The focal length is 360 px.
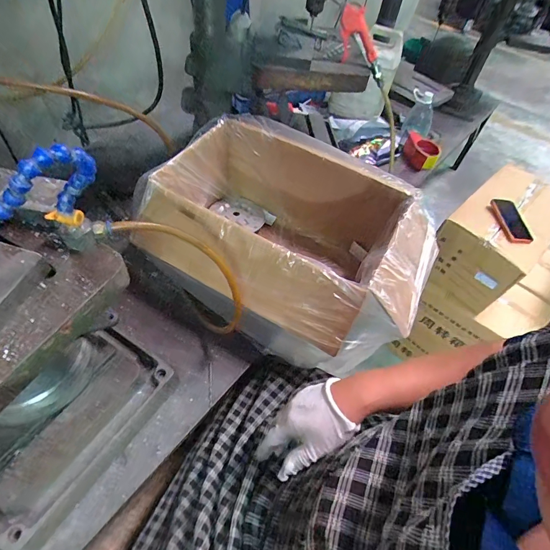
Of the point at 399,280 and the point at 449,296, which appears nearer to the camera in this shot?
the point at 399,280

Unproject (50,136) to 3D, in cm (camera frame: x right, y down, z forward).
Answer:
(-65.7, -40.6, 105.3)

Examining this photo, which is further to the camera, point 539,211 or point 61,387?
point 539,211

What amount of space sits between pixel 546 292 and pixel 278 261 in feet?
3.60

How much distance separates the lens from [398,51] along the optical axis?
3.397 feet

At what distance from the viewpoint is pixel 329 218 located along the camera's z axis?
832 millimetres

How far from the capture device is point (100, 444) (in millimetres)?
538

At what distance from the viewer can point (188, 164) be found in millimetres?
725

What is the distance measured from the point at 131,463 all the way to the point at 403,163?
102.9cm

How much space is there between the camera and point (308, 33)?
815mm

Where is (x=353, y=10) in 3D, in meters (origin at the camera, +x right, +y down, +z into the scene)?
(0.163, -0.547, 0.745)

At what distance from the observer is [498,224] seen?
0.98 m

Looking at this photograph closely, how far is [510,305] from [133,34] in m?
1.41

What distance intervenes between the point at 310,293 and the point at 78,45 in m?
1.07

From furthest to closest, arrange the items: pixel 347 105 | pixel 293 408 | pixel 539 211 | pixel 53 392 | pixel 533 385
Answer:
pixel 347 105, pixel 539 211, pixel 53 392, pixel 293 408, pixel 533 385

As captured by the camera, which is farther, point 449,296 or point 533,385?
point 449,296

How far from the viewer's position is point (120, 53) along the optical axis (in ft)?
3.67

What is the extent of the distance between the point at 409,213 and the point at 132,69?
103.5 centimetres

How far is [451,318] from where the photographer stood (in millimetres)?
1123

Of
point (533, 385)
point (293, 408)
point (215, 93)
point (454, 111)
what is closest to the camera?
point (533, 385)

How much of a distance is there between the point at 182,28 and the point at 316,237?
33.15 inches

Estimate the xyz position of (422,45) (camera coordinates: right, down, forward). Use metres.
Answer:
(0.570, -0.887, 1.390)

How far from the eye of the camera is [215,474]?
0.57 metres
